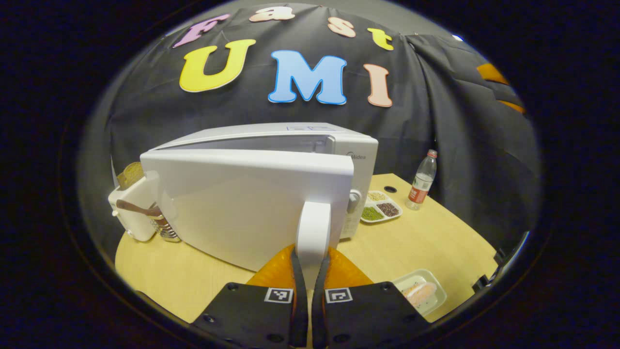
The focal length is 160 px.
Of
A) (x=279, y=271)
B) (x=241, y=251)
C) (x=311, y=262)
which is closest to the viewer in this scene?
(x=279, y=271)

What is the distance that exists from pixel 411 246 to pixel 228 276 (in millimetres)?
435

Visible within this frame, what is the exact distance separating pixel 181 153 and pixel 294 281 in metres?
0.189

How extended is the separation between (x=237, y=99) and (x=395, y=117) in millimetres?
798

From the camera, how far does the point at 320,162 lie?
12.3cm

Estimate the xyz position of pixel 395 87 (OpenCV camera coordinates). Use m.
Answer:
(0.489, -0.594, 0.646)

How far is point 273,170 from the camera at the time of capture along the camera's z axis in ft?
0.410

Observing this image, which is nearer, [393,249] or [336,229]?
[336,229]

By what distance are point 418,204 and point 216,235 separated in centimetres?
55.1

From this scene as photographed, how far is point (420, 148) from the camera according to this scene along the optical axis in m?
0.750

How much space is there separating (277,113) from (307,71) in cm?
26.2

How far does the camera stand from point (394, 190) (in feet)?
1.809

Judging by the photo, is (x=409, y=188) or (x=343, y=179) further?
(x=409, y=188)

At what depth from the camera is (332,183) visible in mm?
125

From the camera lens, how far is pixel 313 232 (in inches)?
4.35

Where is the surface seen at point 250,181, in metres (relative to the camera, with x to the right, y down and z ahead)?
(-0.053, 0.004, 0.132)

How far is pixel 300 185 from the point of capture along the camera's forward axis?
129mm

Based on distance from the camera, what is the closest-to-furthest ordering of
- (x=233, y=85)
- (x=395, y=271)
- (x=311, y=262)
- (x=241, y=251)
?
1. (x=311, y=262)
2. (x=241, y=251)
3. (x=395, y=271)
4. (x=233, y=85)

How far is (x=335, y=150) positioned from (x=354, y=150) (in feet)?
0.101

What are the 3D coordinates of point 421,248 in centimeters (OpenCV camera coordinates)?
(28.6, 20.5, 28.0)

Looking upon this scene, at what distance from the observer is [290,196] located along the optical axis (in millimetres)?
135

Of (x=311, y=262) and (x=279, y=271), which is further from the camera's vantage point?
(x=311, y=262)

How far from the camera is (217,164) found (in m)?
0.127
